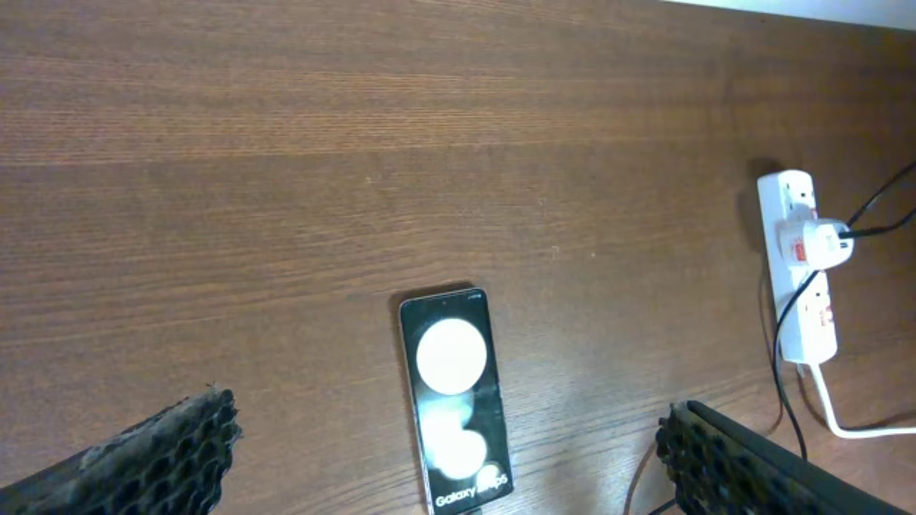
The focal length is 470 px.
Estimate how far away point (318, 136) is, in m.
0.334
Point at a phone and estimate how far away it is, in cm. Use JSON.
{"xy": [460, 417], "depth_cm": 35.1}
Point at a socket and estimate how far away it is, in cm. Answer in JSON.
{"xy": [787, 186], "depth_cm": 49.1}
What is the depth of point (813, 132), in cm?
55.7
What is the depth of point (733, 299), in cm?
48.1
